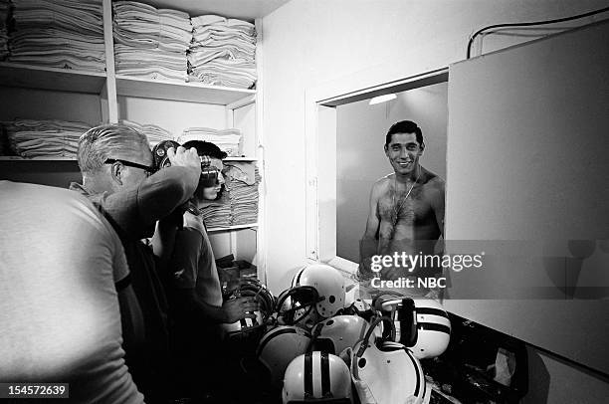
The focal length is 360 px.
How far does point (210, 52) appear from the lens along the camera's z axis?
2.21 m

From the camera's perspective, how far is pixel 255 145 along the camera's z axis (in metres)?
2.47

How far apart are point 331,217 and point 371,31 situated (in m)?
0.95

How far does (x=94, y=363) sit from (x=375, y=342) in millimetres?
859

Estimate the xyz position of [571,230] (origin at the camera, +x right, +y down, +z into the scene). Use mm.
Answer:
(613, 65, 825)

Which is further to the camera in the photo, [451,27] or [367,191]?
[367,191]

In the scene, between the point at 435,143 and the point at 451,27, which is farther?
the point at 435,143

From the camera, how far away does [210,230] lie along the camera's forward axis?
90.0 inches

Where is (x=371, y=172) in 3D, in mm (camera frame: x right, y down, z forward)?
(546, -239, 2924)

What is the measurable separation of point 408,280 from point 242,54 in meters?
1.73

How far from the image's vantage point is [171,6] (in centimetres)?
214

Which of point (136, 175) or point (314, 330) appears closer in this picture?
point (136, 175)

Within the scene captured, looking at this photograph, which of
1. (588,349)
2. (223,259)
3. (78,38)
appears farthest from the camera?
(223,259)

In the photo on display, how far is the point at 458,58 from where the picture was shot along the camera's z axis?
3.89 feet

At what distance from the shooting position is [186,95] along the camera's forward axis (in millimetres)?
2330

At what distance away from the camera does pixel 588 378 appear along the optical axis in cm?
96

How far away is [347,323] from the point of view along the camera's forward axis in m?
1.37

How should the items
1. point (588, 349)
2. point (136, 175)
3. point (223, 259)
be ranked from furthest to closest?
1. point (223, 259)
2. point (136, 175)
3. point (588, 349)

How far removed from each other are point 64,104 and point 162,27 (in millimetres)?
719

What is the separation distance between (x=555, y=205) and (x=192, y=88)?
1957 millimetres

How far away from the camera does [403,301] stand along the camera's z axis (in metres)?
1.24

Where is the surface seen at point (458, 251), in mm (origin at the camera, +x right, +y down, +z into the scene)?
(461, 148, 1078)

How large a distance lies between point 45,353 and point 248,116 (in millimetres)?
2112
